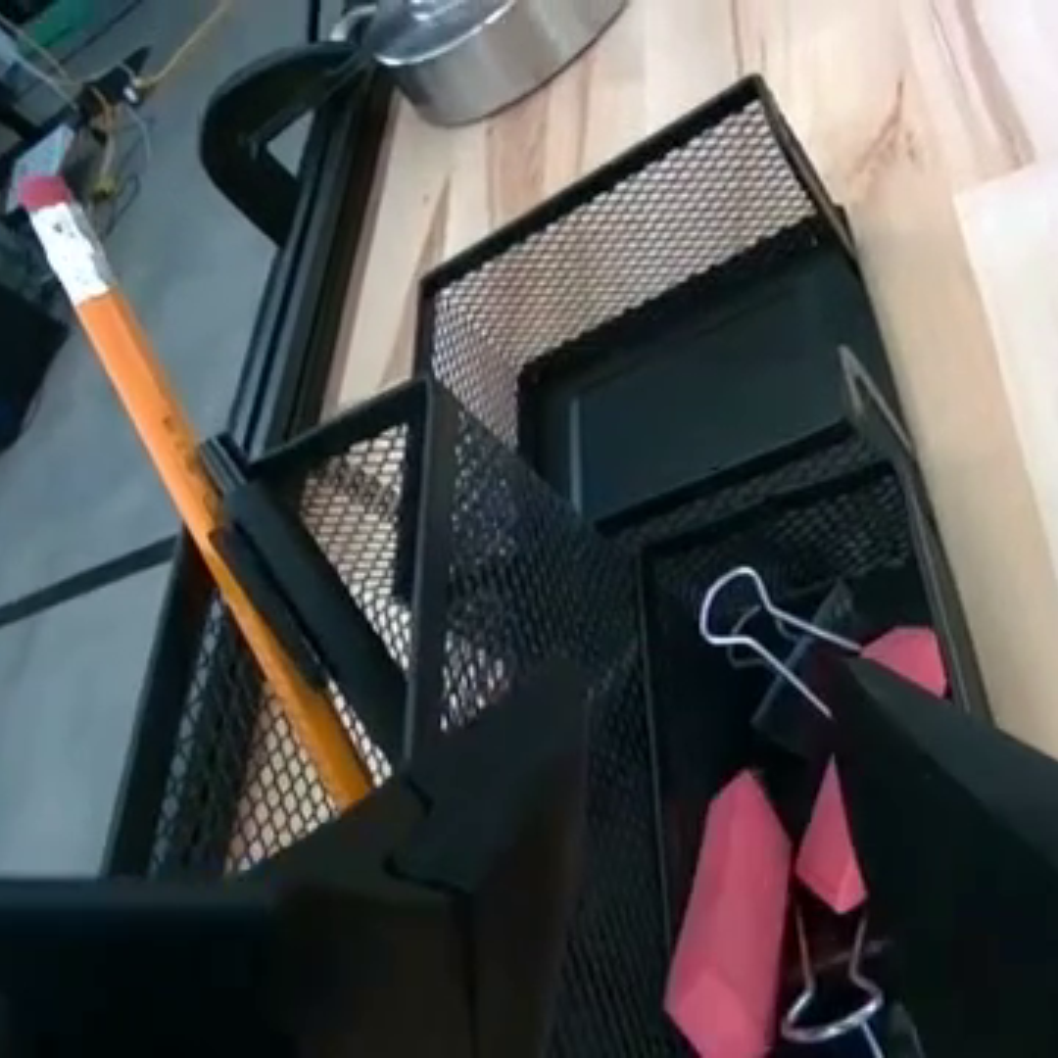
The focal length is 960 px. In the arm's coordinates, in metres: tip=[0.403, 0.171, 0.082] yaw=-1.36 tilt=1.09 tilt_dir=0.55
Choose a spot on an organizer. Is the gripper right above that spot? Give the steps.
Organizer: pixel (683, 442)
Spot straight below the gripper: (947, 888)
Offset right in the image ≈ -0.041 m
Offset up in the image ≈ 0.115 m
Image right, in the arm's axes = (cos(yaw), sin(yaw)) = (cos(-1.36), sin(-1.36)) = (0.209, -0.978)
Image up, in the arm's axes = (-sin(yaw), cos(yaw)) = (0.978, 0.209)
Move = offset right × image right + offset up × image up = -0.041 × (0.209, -0.978) + 0.115 × (0.978, 0.209) = (0.104, 0.064) m
New position = tip + move = (0.403, 0.171) + (0.104, 0.064) = (0.507, 0.235) m
Distance to move = √(0.104² + 0.064²) = 0.122 m
Lined up (within 0.02 m)? 0.122 ≥ 0.02, so no
